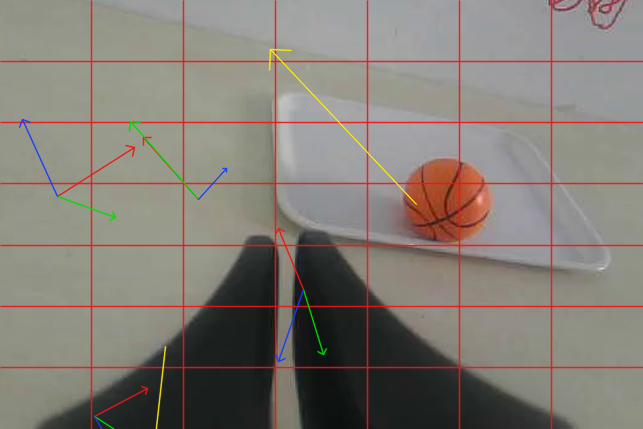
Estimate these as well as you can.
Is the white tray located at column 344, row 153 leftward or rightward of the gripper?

Right

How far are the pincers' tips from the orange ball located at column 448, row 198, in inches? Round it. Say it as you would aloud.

Twelve inches

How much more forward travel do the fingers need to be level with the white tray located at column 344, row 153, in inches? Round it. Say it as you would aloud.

Fifteen inches

